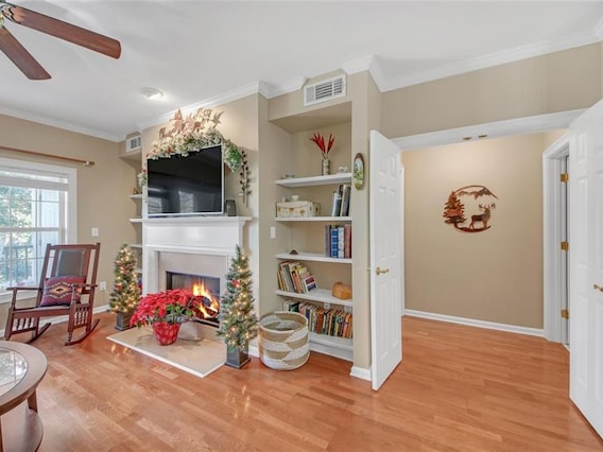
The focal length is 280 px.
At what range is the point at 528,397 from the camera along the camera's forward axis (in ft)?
6.76

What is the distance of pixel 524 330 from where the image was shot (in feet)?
10.6

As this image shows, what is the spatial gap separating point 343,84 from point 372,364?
2.30 meters

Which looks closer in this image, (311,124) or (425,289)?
(311,124)

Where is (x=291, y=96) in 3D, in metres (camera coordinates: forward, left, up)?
(2.66, 0.10, 1.25)

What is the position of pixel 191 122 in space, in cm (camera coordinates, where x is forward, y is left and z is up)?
(308, 124, 116)

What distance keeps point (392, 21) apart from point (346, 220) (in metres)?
1.50

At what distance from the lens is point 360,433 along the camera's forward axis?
1.70 m

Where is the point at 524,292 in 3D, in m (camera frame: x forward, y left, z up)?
(3.25, -2.55, -0.76)

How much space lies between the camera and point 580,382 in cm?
190

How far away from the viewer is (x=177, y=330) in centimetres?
284

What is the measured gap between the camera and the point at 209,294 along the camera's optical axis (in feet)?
10.3

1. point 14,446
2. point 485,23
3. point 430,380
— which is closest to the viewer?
point 14,446

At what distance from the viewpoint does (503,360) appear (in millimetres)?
2621

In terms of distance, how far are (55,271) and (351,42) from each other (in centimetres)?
390

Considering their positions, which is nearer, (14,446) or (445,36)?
(14,446)

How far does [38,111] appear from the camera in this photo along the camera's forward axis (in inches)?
126

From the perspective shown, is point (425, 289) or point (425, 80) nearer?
point (425, 80)

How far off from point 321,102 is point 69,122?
339 cm

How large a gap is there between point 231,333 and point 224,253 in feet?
2.55

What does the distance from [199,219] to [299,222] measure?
1084 millimetres

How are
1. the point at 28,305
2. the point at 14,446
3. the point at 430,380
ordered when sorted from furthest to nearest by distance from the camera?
1. the point at 28,305
2. the point at 430,380
3. the point at 14,446

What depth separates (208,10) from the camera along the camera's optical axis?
1.71 m
